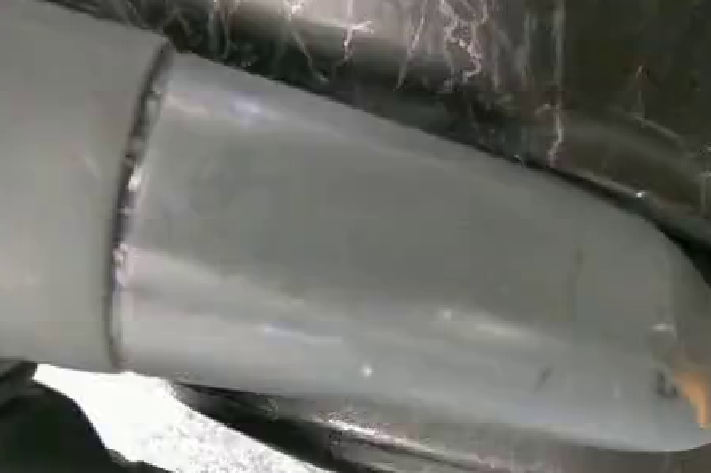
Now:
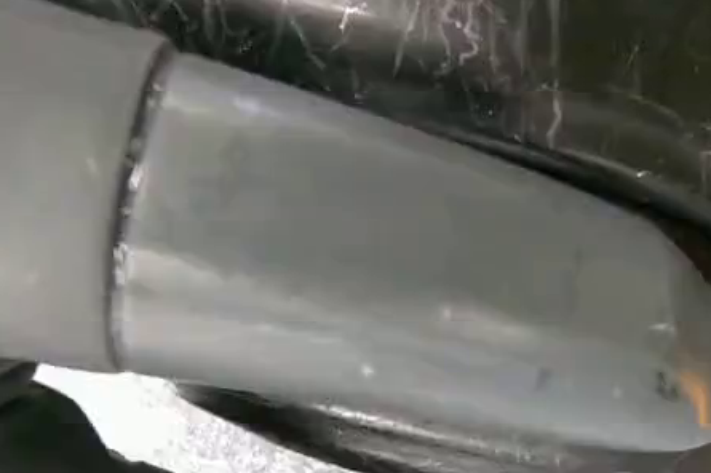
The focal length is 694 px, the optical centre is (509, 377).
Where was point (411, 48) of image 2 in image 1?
[414, 66]
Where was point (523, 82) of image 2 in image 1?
[525, 101]
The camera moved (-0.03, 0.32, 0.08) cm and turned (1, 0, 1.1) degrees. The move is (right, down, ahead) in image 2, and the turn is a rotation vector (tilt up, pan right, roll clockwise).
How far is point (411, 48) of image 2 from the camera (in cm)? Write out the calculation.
In image 1: (414, 66)
Lens distortion: small
With the camera's turn undone = (414, 66) rotated by (-1, 0, -1.1) degrees = (409, 82)
Shift in y = 82 − 48 = 34 px
Pixels from centre = 82 − 377 = -295 px
Depth = (focal length × move down − pixels from centre × move ahead) ÷ shift = (694 × 0.32 − (-295) × 0.08) ÷ 34 = (222.08 − (-23.6)) ÷ 34 = 245.68 ÷ 34 = 7.2 cm
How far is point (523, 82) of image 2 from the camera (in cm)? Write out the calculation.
In image 1: (525, 101)
Lens distortion: small
With the camera's turn undone = (525, 101) rotated by (-1, 0, -1.1) degrees = (520, 115)
Shift in y = 115 − 82 = 33 px
Pixels from centre = 115 − 377 = -262 px
Depth = (focal length × move down − pixels from centre × move ahead) ÷ shift = (694 × 0.32 − (-262) × 0.08) ÷ 33 = (222.08 − (-20.96)) ÷ 33 = 243.04 ÷ 33 = 7.4 cm
